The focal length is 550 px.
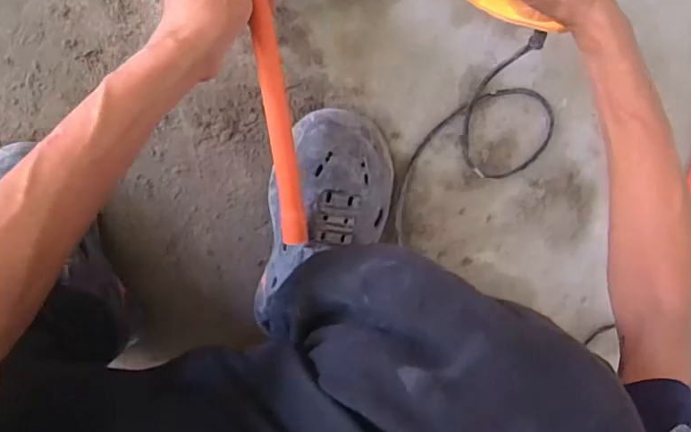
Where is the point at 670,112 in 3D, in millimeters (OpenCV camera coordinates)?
(450, -130, 637)

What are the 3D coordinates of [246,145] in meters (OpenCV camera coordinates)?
(-0.097, -0.069, 0.532)

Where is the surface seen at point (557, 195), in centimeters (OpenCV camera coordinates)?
(26.5, -2.3, 64.4)

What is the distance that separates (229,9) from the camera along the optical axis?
0.35 meters

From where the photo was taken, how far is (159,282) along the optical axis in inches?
23.60

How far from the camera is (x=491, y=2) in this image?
0.41 metres

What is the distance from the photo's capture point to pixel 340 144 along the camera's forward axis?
1.679ft

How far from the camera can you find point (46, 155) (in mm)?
288

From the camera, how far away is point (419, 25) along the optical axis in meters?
0.52

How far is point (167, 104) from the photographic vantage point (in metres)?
0.34

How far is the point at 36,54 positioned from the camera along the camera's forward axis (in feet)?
1.47

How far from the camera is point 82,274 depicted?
0.50m
